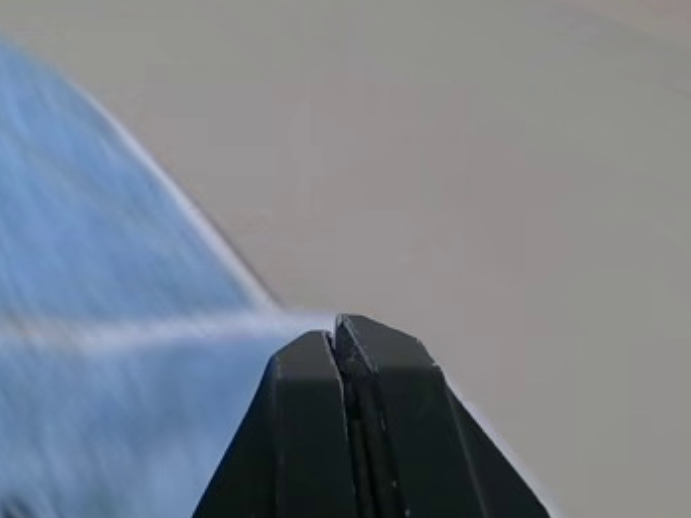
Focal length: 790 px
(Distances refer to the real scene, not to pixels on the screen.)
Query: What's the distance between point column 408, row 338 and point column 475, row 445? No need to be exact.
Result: 17 millimeters.
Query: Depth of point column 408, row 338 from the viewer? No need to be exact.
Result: 85 millimeters.
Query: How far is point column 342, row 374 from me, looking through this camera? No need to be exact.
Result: 80 millimeters.
